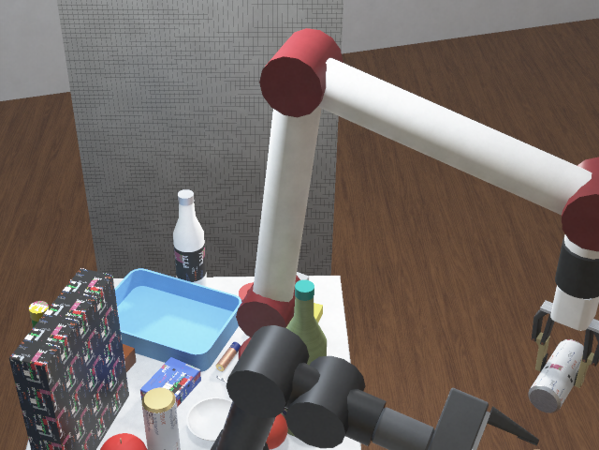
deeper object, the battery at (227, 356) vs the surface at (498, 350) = surface at (498, 350)
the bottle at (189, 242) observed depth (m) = 1.72
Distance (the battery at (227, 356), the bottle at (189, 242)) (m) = 0.24
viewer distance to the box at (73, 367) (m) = 1.34
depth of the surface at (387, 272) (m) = 3.31
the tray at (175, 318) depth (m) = 1.74
